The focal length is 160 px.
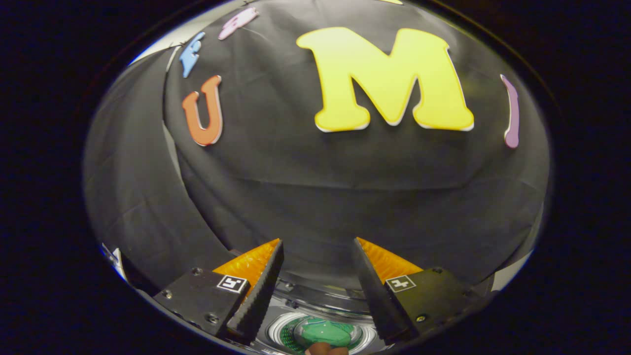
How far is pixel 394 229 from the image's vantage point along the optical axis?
0.450m

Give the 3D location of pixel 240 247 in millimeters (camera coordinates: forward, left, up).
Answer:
(806, 490, -485)

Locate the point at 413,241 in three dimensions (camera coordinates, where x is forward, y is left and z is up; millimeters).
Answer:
(450, -333, -253)

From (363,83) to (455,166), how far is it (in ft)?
1.049

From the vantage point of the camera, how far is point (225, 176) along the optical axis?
0.577 metres

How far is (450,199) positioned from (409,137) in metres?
0.247

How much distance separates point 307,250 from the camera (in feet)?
2.055

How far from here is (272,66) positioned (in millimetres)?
303

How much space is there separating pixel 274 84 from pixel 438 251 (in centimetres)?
87.4

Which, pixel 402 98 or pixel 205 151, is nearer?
pixel 402 98

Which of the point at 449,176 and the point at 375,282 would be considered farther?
the point at 449,176

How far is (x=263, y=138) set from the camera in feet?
1.415

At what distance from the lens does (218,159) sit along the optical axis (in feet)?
1.787

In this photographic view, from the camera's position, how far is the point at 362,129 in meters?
0.337

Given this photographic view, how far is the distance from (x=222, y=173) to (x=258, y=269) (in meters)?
0.620

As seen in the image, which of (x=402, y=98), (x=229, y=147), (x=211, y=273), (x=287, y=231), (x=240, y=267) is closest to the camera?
(x=211, y=273)

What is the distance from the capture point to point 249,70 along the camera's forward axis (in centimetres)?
32.3
